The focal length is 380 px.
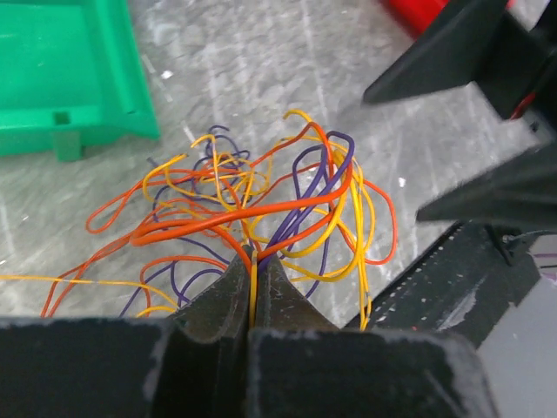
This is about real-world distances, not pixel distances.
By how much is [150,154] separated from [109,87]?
53 mm

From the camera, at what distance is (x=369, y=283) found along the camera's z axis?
1.144 feet

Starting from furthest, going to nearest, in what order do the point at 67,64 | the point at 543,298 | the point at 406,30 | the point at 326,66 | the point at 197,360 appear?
the point at 543,298 > the point at 406,30 > the point at 326,66 > the point at 67,64 > the point at 197,360

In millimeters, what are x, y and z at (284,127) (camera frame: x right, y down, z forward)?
(5, -71, 330)

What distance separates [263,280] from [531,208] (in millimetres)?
156

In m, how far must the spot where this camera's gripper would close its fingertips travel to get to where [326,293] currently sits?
0.193

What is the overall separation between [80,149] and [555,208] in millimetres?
270

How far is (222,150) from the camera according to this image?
30.1 cm

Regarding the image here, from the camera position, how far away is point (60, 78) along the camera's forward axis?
0.252 m

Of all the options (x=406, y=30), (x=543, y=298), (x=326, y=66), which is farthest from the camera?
(x=543, y=298)

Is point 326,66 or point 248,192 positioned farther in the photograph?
point 326,66

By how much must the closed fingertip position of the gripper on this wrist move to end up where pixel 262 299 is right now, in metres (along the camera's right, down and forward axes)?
(0.003, 0.004, -0.056)

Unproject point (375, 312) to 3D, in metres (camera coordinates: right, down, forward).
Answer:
(0.090, 0.096, 0.348)

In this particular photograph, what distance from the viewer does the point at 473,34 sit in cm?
21.8

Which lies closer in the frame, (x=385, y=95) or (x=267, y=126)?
(x=385, y=95)

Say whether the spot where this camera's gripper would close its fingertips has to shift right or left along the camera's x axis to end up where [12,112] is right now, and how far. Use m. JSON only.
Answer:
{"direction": "left", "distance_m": 0.117}

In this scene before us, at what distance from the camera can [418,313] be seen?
37.0 centimetres

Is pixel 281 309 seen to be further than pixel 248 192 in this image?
No

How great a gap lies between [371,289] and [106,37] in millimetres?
289

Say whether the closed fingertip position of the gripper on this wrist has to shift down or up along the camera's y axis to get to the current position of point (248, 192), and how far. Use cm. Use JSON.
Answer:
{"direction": "up", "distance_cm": 3.2}

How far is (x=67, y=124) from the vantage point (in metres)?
0.182

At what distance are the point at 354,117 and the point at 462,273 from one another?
0.673ft

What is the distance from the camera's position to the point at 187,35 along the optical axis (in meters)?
0.300

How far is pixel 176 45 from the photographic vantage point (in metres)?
0.295

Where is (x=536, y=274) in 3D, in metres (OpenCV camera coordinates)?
(0.319, 0.081, 0.461)

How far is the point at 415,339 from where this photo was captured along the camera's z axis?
0.033 metres

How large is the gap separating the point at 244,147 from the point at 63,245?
15.0cm
